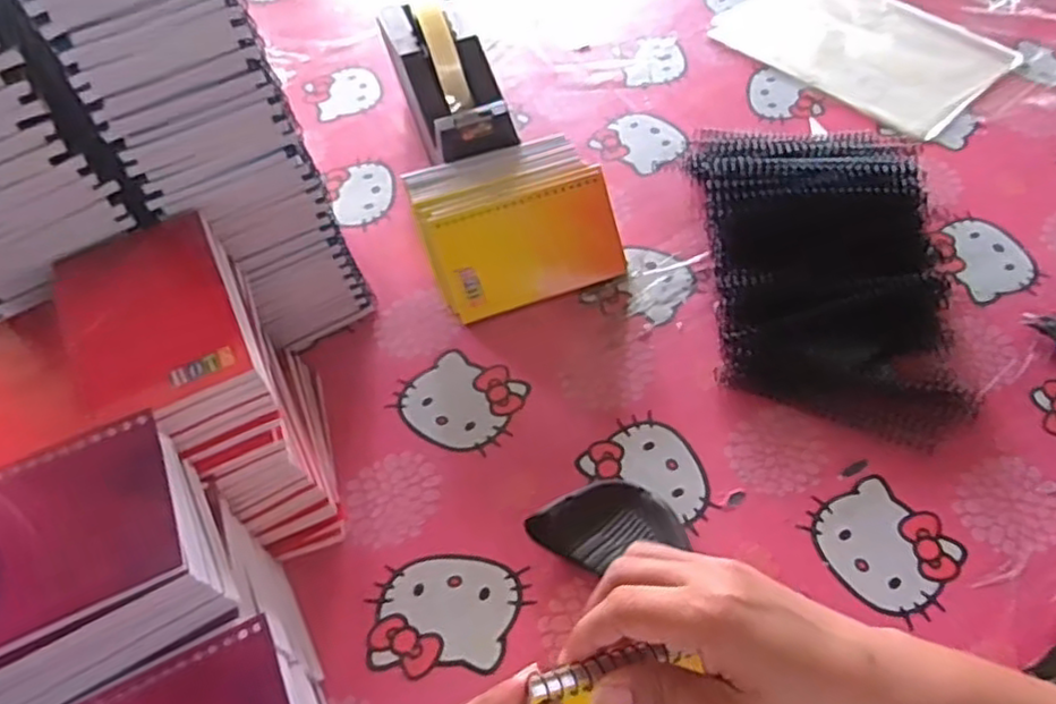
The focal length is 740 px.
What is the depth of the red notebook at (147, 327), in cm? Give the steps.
Opposite edges: (110, 241), (184, 441)
Actual size ≈ 11.2 cm
Apparent size = sqrt((184 - 110)^2 + (441 - 241)^2) = 213 px
Distance from the camera = focal length * actual size / apparent size = 740 * 11.2 / 213 = 38.9 cm
